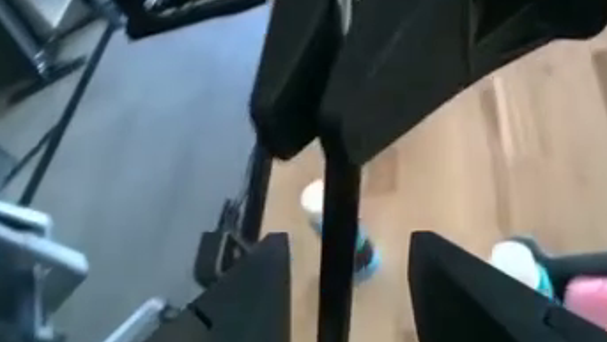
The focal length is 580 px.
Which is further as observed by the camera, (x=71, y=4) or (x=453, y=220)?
(x=71, y=4)

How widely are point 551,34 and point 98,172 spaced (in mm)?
2181

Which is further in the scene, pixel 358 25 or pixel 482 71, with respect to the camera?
pixel 482 71

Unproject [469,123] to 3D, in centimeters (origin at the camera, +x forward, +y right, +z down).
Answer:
(53.1, 15.4, -4.5)

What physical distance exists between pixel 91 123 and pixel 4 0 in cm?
85.8

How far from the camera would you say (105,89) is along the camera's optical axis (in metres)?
2.510

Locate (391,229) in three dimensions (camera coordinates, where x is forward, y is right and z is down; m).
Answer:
(0.494, 0.076, 0.050)

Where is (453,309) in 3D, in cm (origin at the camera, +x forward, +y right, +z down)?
(8.4, 2.2, 2.0)

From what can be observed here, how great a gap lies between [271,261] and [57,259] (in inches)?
44.72

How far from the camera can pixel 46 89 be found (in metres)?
2.715

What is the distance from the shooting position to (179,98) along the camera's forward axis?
225.0cm

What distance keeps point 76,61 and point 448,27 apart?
2958 mm

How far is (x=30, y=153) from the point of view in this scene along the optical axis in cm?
241.5

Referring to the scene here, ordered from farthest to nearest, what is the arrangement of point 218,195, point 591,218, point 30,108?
point 30,108 → point 218,195 → point 591,218

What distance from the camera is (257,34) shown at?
90.86 inches

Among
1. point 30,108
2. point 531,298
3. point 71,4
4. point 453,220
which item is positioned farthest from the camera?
point 71,4

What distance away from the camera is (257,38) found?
229.1 centimetres

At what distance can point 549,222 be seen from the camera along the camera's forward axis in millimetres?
444

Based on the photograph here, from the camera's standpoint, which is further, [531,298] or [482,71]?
[482,71]

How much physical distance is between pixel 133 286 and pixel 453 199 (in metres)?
1.424

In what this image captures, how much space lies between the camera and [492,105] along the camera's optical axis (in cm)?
53.4

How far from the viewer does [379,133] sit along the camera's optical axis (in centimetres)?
9.0
